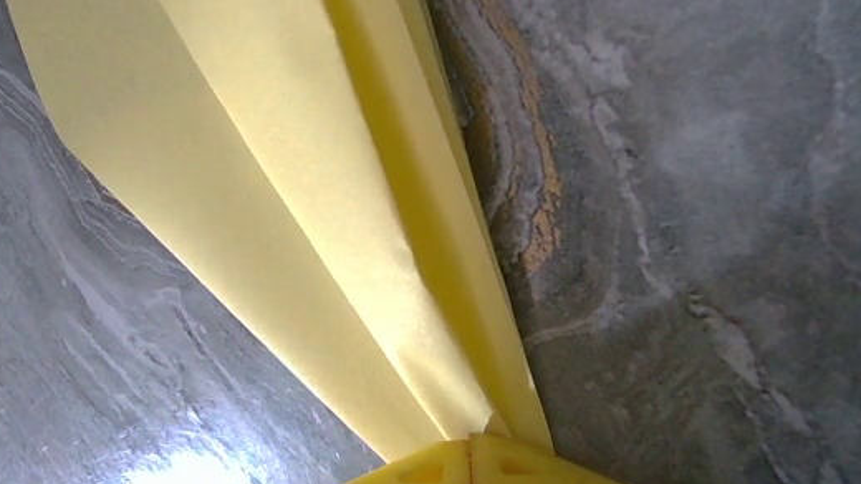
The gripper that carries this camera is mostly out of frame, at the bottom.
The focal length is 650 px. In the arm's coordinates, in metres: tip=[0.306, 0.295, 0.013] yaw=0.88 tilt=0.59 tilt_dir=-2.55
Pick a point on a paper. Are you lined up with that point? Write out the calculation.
Paper: at (217, 10)
Where the gripper would land: (481, 464)
Gap right in the image ≈ -0.041 m
Gap up in the image ≈ 0.065 m
Image right, in the arm's axes = (cos(yaw), sin(yaw)) = (cos(0.88), sin(0.88)) = (0.637, 0.771)
Image up, in the arm's axes = (-sin(yaw), cos(yaw)) = (-0.771, 0.637)
Move = gap right · image right + gap up · image up = -0.041 · (0.637, 0.771) + 0.065 · (-0.771, 0.637) = (-0.076, 0.010) m
Target = tip + move = (0.306, 0.295) + (-0.076, 0.010) = (0.230, 0.305) m
Distance to move = √((-0.076)² + 0.010²) = 0.077 m
Lined up (within 0.02 m)? 0.077 ≥ 0.02, so no
